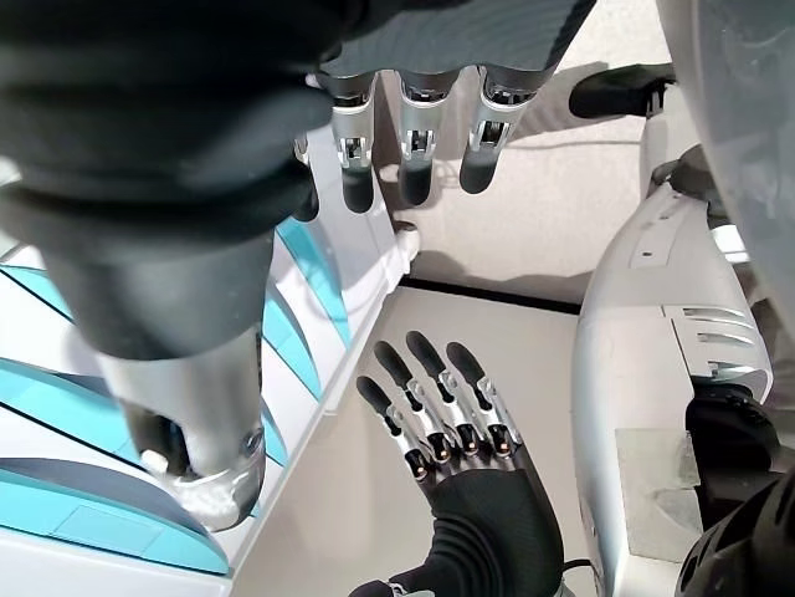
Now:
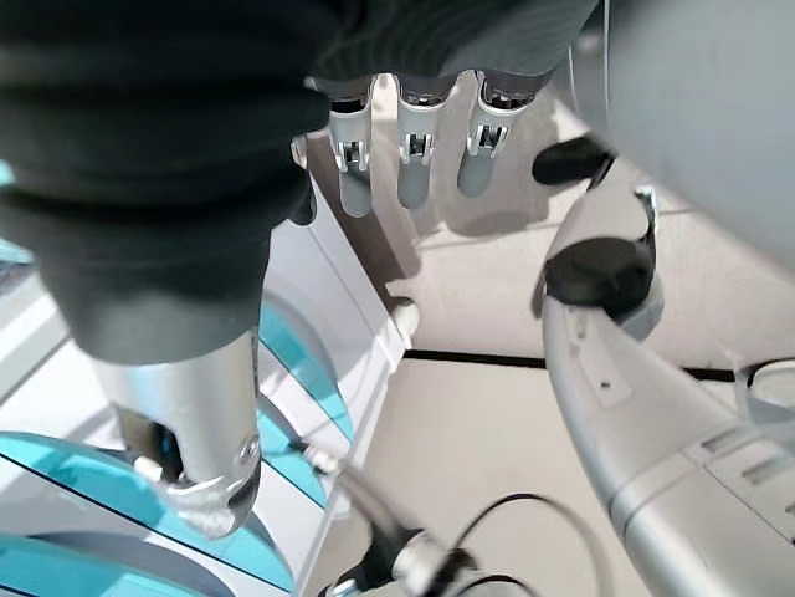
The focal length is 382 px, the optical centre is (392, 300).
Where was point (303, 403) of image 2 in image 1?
[309, 307]
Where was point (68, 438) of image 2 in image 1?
hidden
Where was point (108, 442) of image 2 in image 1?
hidden
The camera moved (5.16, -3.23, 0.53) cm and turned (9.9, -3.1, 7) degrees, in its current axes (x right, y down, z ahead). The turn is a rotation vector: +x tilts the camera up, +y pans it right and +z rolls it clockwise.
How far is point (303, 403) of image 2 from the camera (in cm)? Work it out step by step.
In image 1: (309, 307)
Lens distortion: small
Corrected for the turn = (309, 307) rotated by (-9.9, 3.1, -7) degrees = (334, 382)
Parallax in x = 334 - 303 = 31 px
Pixels from centre = 334 - 392 = -58 px
Depth = (focal length * move right - pixels from centre * move ahead) / parallax = (382 * 5.16 - (-58) * 0.53) / 31 = (1971.12 - (-30.74)) / 31 = 2001.86 / 31 = 64.6 cm
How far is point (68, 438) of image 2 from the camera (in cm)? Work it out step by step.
In image 1: hidden, so can't triangulate
Estimated depth: about 37.2 cm
